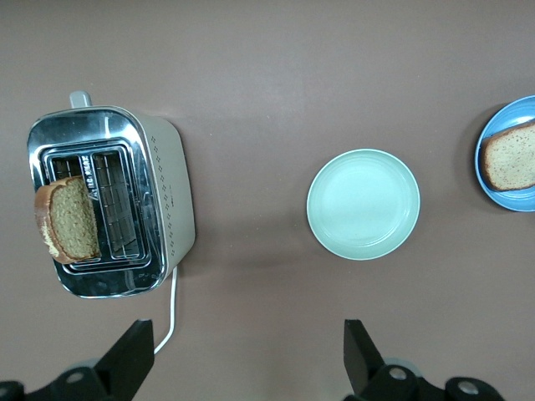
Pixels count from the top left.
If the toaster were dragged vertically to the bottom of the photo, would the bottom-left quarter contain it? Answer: yes
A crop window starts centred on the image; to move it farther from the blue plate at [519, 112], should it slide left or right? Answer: left
